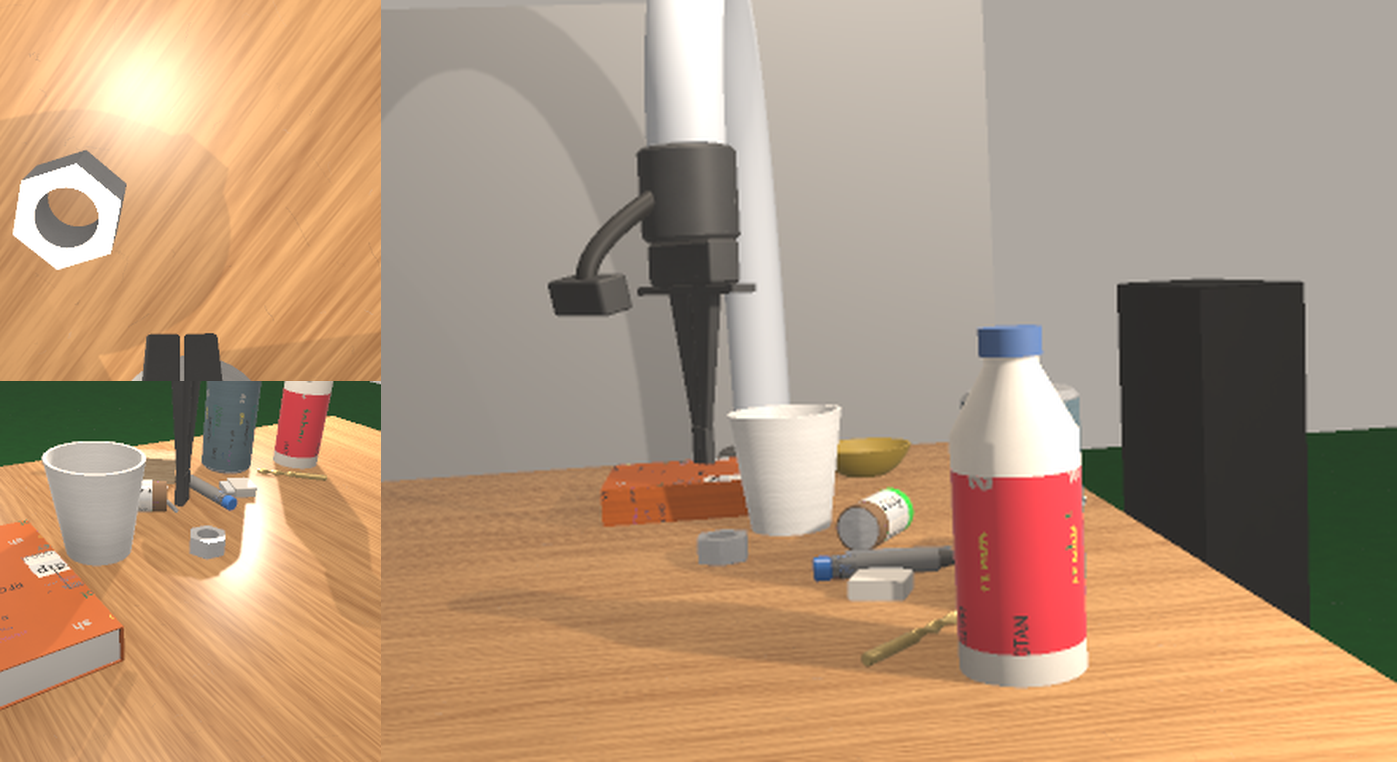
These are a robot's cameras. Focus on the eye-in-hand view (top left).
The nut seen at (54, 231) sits 0.068 metres from the gripper's fingertips.
